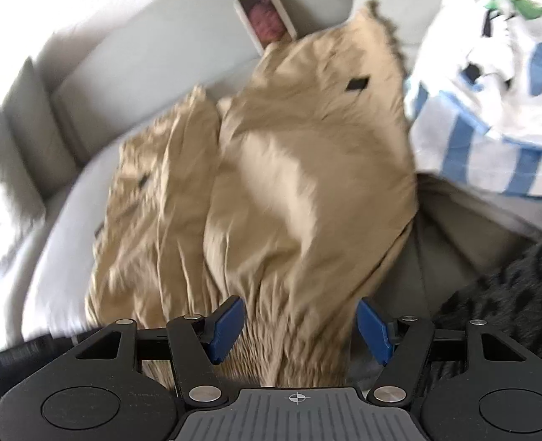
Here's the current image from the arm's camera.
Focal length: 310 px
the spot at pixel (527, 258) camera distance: 13 cm.
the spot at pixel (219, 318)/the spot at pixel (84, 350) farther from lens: The spot at pixel (219, 318).
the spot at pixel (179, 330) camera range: 9 cm.
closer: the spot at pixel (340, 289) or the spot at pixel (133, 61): The spot at pixel (340, 289).
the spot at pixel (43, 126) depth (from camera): 84 cm.
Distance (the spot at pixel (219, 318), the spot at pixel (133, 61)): 88 cm.
